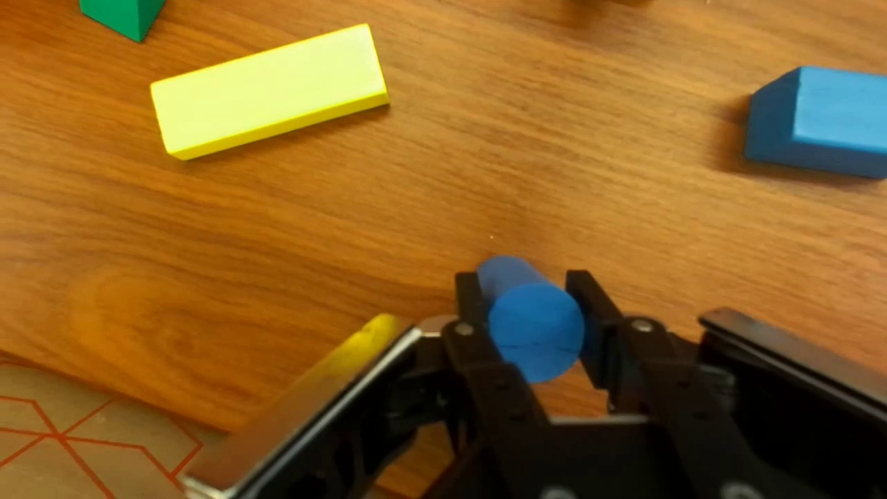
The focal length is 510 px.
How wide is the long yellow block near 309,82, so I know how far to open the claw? roughly 3.2 centimetres
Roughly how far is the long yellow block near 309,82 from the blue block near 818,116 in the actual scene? ~19.8 centimetres
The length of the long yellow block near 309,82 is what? Maybe 9.3 centimetres.
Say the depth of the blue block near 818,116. 19.3 centimetres from the camera.
